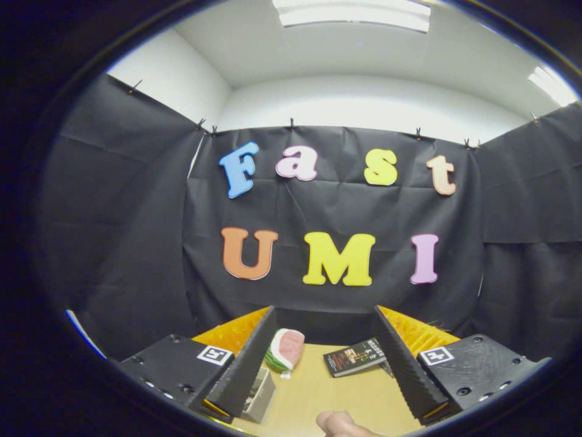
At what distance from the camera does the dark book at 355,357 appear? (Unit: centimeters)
About 54.6 cm from the camera.
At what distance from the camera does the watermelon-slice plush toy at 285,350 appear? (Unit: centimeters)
About 59.1 cm from the camera.
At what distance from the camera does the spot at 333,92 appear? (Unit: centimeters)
About 141.2 cm from the camera.
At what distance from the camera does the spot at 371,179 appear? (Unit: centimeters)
About 100.7 cm from the camera.
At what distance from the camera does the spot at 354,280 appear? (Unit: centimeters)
About 89.9 cm from the camera.
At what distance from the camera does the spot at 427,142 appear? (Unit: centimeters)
About 99.9 cm from the camera.
